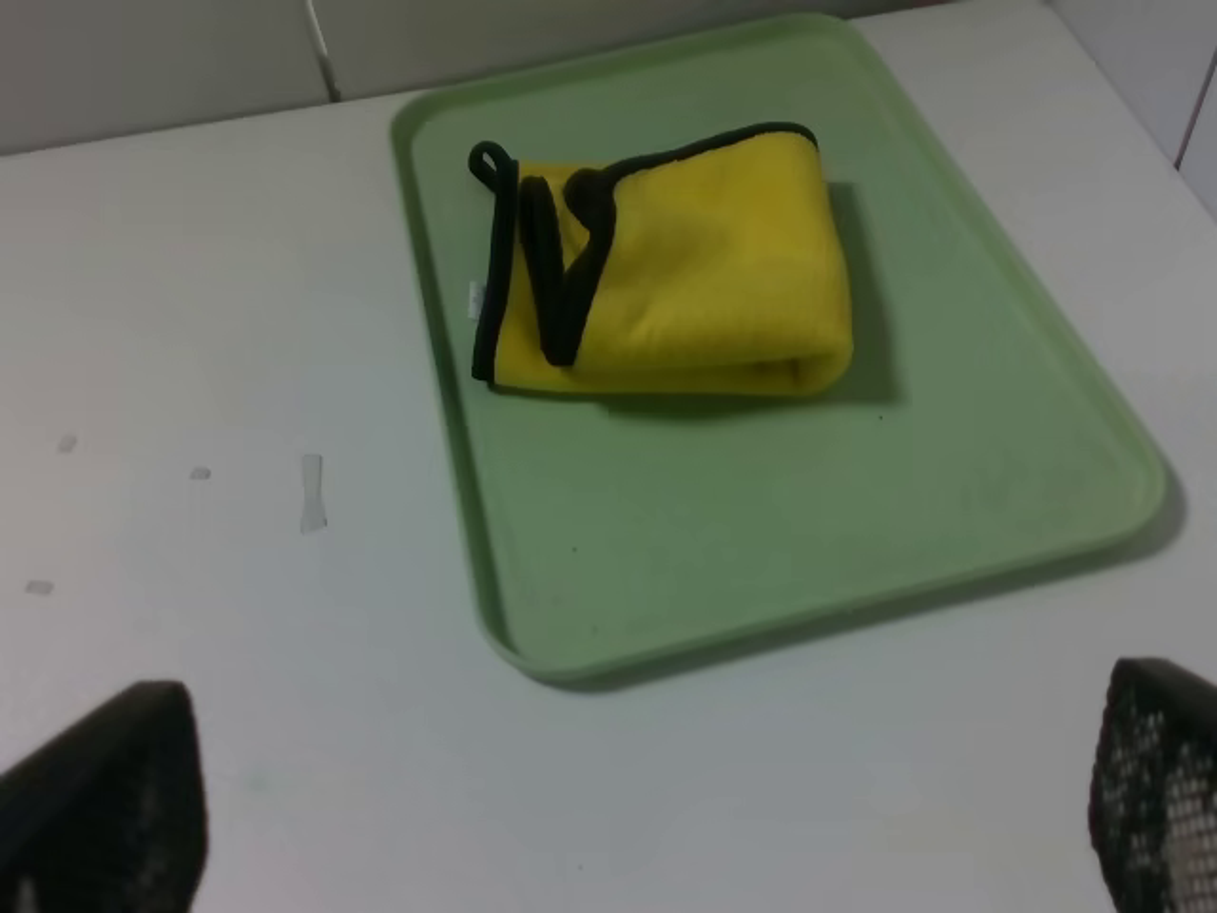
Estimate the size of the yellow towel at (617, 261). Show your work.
True size ≈ 15.2 cm
Edge pixels: (491, 264), (843, 258)
Size in the image = √((843 − 491)² + (264 − 258)²) = 352 px
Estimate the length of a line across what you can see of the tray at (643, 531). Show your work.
True size ≈ 27.5 cm
Edge pixels: (443, 402), (1029, 271)
Size in the image = √((1029 − 443)² + (402 − 271)²) = 600 px
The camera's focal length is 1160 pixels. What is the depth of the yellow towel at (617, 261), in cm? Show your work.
Depth = focal length × true size / size in the image = 1160 × 15.2 / 352 = 50.1 cm
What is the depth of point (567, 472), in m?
0.484
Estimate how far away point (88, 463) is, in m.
0.504
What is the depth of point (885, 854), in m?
0.377
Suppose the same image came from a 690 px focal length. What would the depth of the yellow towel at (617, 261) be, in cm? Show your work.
Depth = focal length × true size / size in the image = 690 × 15.2 / 352 = 29.8 cm
